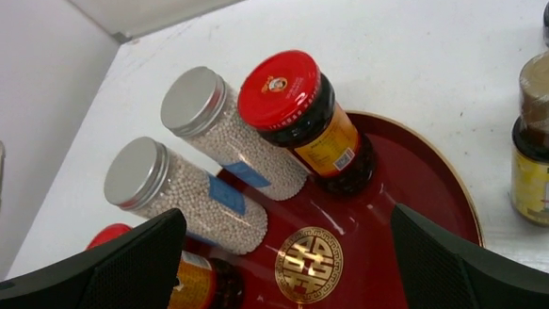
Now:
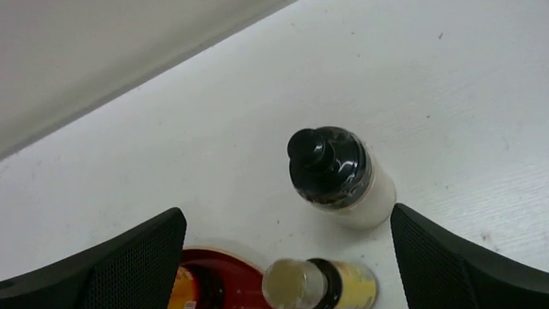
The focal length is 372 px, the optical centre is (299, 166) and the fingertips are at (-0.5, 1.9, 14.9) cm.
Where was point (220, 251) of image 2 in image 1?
[390, 120]
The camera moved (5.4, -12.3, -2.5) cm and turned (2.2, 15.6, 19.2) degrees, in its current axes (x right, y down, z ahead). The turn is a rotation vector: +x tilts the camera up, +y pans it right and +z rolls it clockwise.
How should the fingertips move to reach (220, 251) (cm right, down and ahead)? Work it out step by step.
Match in image 1: (390, 120)
Lens distortion: small
With the camera's turn undone = (390, 120) rotated by (-2.2, -15.6, -19.2) degrees = (271, 125)
Disparity in y = 125 - 251 = -126 px
Pixels from centre = 125 - 166 = -41 px
Depth = (focal length · move down - pixels from centre · move ahead) / disparity = (372 · (-12.3) - (-41) · (-2.5)) / (-126) = (-4575.6 - 102.5) / (-126) = -4678.1 / (-126) = 37.1 cm
Right of the camera = (x - centre x) · depth / focal length = (220 - 299) · 37.1 / 372 = -7.9 cm
Down from the camera = (y - centre y) · depth / focal length = (251 - 166) · 37.1 / 372 = 8.5 cm
From the fingertips = (right, down, depth) - fingertips = (-7.9, 8.5, 37.1) - (-0.5, 1.9, 14.9) = (-7.4, 6.6, 22.2) cm
Is that point where the fingertips would close? no
